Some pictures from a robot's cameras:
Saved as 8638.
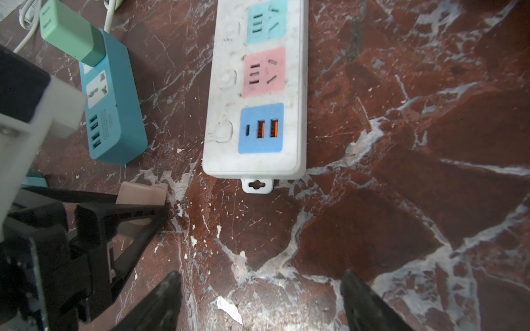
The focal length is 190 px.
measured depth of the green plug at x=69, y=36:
194 millimeters
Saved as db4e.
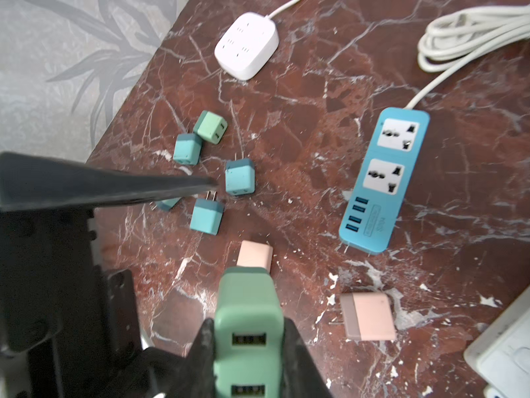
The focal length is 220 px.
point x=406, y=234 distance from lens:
273 millimeters
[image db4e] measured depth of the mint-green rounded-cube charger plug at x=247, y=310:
81 millimeters
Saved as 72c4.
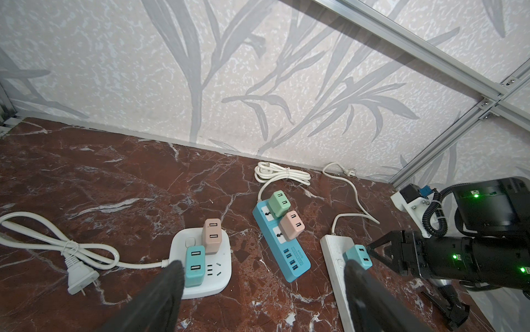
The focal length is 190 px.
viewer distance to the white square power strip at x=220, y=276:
304 millimeters
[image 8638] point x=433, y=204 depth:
128 millimeters
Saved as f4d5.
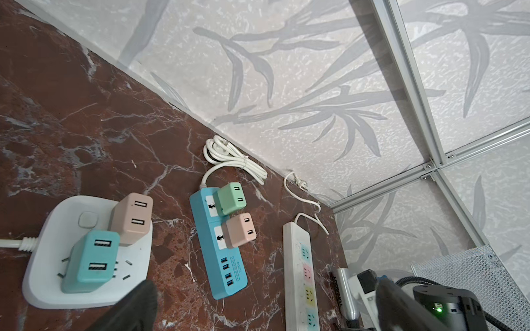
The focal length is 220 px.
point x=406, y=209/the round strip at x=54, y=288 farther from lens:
point x=406, y=209
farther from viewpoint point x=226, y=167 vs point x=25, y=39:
point x=226, y=167
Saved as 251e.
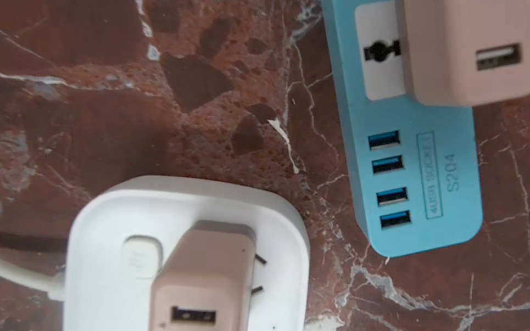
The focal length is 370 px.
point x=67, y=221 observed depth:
191 millimeters
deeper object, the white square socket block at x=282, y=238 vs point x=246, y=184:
point x=246, y=184
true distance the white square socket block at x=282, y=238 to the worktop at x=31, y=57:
133 millimeters
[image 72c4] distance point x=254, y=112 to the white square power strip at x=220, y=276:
371 millimeters
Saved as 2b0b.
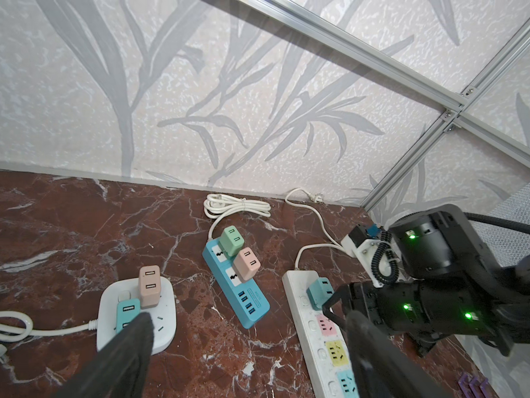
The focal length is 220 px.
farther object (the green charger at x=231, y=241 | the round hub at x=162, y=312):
the green charger
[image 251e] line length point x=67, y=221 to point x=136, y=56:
80 millimeters
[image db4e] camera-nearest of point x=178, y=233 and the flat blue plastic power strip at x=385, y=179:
the flat blue plastic power strip at x=385, y=179
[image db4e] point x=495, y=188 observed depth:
260 millimeters
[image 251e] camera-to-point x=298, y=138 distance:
176 millimeters
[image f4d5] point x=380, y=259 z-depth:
749 millimeters
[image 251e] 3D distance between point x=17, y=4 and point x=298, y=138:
132 millimeters
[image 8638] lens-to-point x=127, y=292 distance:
194 millimeters
